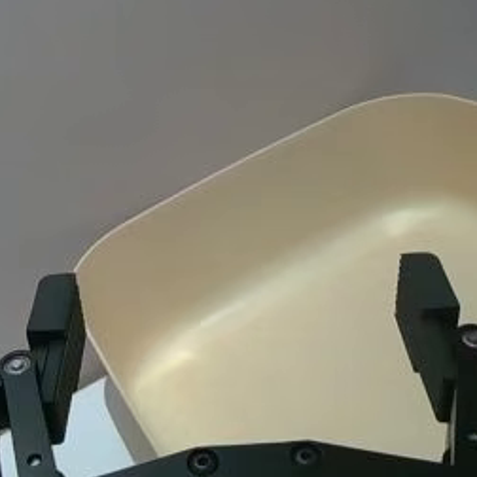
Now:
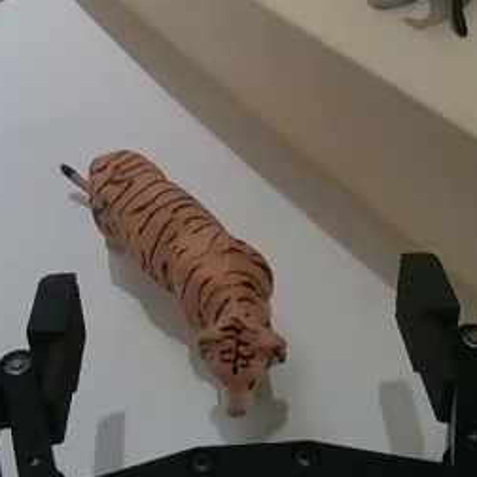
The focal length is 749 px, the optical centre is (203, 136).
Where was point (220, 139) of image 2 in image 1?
out of view
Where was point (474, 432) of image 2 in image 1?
on the gripper
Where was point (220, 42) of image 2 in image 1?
out of view
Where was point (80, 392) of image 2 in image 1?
out of view
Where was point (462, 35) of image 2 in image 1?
out of view
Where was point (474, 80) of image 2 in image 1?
out of view
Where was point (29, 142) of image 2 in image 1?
out of view
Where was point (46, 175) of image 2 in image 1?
out of view
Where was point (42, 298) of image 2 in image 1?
on the gripper
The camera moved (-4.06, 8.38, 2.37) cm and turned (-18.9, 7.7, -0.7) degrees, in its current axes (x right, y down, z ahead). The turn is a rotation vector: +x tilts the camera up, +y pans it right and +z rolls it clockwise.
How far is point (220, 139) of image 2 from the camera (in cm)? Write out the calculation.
Same point in image 1: out of view, so can't triangulate
Estimated depth ~ 28.5 cm
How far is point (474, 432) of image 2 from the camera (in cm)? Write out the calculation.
Same point in image 1: it moves with the camera, so can't triangulate
Estimated depth ~ 13.9 cm
